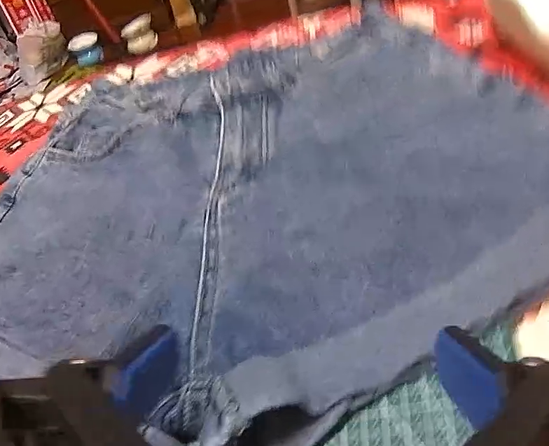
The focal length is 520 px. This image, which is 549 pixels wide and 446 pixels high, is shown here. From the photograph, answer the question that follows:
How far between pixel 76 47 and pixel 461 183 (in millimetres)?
1966

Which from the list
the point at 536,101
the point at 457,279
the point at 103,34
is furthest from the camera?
the point at 103,34

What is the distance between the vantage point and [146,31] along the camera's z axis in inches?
73.02

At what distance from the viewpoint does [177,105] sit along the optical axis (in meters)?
0.47

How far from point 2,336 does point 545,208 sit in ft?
1.25

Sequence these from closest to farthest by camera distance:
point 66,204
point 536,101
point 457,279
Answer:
point 457,279 < point 536,101 < point 66,204

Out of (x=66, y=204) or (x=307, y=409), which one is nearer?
(x=307, y=409)

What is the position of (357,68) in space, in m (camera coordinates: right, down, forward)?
(0.070, -0.132, 0.430)

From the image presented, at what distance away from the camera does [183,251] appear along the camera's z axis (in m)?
0.35

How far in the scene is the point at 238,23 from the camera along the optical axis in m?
1.79

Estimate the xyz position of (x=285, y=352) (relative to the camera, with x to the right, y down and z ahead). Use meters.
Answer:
(0.005, 0.070, 0.276)

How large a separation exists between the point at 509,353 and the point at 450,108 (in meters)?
0.20

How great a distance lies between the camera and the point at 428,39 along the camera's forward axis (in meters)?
0.43

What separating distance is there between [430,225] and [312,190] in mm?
84

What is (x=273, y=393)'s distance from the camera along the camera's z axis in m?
0.25

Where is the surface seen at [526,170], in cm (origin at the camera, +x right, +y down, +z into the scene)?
(16.1, -3.3, 30.5)

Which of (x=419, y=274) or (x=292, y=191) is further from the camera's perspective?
(x=292, y=191)

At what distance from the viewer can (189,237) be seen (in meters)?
0.35

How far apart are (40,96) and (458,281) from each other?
58.7 centimetres

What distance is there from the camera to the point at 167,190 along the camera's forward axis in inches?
15.36

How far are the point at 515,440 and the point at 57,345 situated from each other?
32.3 cm

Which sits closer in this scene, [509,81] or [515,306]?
[515,306]

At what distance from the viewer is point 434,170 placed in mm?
328
